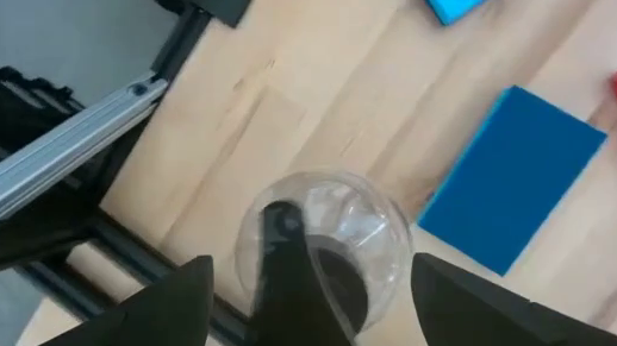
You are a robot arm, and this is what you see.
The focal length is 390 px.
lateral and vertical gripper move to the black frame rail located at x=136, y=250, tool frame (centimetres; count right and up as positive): (-11.3, -7.2)
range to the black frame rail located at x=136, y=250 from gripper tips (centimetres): 20.2
